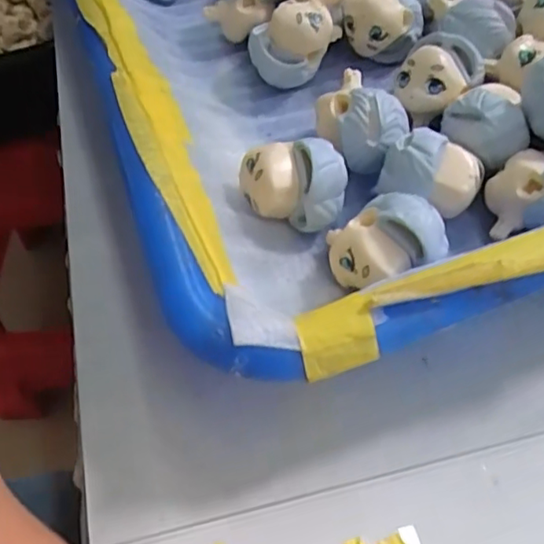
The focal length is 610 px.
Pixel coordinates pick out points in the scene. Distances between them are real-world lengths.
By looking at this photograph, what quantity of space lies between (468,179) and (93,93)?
0.110 meters

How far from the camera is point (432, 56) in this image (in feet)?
0.574

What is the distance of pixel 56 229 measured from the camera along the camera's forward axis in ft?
2.111

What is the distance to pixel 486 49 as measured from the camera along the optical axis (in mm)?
189

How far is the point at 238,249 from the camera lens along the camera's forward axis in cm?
15.4

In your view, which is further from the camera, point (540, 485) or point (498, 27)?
point (498, 27)

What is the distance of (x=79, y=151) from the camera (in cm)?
19.3

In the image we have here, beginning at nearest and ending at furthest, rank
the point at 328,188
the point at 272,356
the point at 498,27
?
the point at 272,356 < the point at 328,188 < the point at 498,27

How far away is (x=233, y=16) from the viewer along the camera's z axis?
0.208 metres

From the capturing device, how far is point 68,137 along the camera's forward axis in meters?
0.202

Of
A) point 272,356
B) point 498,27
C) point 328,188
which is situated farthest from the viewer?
point 498,27

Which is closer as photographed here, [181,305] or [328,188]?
[181,305]

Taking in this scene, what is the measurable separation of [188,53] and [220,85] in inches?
0.95

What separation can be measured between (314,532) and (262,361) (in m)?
0.040

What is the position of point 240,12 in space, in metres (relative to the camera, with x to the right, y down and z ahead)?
(-0.010, -0.088, 0.204)

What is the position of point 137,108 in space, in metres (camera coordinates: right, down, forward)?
(-0.035, -0.043, 0.160)

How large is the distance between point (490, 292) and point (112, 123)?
0.110m

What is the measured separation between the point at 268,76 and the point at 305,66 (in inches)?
0.48

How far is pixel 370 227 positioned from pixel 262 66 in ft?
0.259

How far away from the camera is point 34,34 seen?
492 millimetres

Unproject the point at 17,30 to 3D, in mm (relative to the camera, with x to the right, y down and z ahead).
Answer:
(-208, -197, 492)

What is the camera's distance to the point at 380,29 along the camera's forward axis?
0.188 metres

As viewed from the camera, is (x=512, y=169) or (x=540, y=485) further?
(x=512, y=169)
